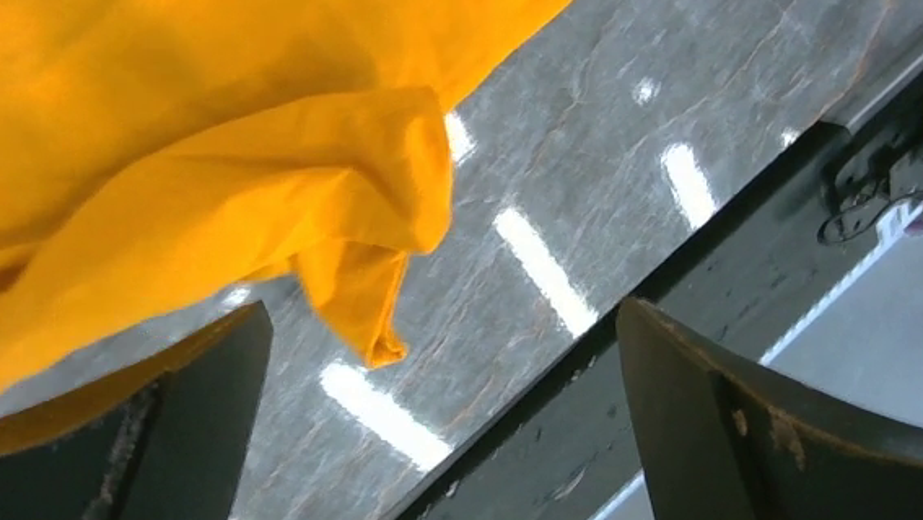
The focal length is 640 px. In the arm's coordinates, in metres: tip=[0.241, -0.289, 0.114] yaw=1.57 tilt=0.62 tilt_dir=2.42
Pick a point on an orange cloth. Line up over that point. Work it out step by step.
Orange cloth: at (199, 51)
Spot straight below the gripper: (363, 225)
Gap right in the image ≈ -0.036 m
Gap up in the image ≈ 0.049 m
Image right, in the arm's axes = (cos(yaw), sin(yaw)) = (cos(1.57), sin(1.57)) = (0.001, 1.000)
Image up, in the arm's axes = (-sin(yaw), cos(yaw)) = (-1.000, 0.001)
Move = gap right × image right + gap up × image up = -0.036 × (0.001, 1.000) + 0.049 × (-1.000, 0.001) = (-0.049, -0.036) m
Goal = tip + move = (0.241, -0.289) + (-0.049, -0.036) = (0.192, -0.325) m
Distance to move = √((-0.049)² + (-0.036)²) = 0.061 m
Lined up before the move (within 0.02 m)? 0.061 ≥ 0.02, so no
